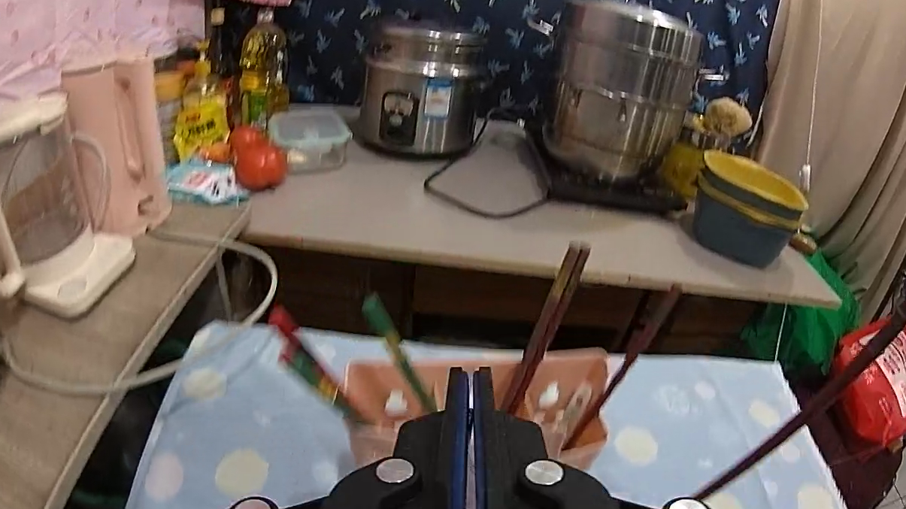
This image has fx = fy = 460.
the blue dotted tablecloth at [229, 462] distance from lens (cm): 35.1
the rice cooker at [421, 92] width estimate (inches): 9.0
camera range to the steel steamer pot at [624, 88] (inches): 27.9
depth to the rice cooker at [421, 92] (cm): 80.4
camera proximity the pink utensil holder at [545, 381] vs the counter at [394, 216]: pink utensil holder
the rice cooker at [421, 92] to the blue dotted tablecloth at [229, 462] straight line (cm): 68.1
